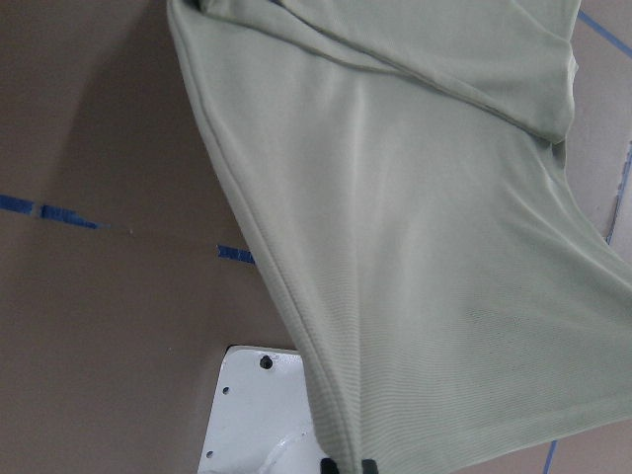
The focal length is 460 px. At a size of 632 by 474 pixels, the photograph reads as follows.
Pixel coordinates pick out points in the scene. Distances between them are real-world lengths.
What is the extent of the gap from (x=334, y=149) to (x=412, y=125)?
0.10 m

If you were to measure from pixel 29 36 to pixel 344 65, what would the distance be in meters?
0.23

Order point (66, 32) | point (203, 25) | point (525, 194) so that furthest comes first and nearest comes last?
point (525, 194), point (66, 32), point (203, 25)

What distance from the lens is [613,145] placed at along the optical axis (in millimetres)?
645

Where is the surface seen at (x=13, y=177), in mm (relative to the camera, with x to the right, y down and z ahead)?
(-220, -45, 332)

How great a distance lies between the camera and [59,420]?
1.186 feet

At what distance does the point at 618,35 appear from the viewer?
2.051 ft

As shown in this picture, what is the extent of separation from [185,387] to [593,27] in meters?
0.66

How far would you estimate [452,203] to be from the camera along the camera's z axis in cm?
43.5

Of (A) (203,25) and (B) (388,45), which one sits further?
(B) (388,45)

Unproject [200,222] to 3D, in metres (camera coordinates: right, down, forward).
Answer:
(-0.100, -0.015, 0.396)

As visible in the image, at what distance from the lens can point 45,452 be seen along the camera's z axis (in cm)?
36.0

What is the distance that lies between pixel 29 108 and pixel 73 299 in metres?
0.15

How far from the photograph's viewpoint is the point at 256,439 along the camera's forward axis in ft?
1.39

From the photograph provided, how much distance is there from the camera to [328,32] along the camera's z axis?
0.36 metres

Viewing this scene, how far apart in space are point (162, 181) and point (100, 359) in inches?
6.02

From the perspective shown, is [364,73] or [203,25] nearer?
[203,25]

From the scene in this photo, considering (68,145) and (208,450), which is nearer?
(68,145)

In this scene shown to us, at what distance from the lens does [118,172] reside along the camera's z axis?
363 millimetres

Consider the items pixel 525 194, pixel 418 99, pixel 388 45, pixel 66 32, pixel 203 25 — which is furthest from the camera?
pixel 525 194

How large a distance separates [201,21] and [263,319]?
0.833 feet

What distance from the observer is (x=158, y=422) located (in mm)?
397

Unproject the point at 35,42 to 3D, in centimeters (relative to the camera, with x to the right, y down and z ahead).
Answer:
(-20.3, -14.2, 33.0)
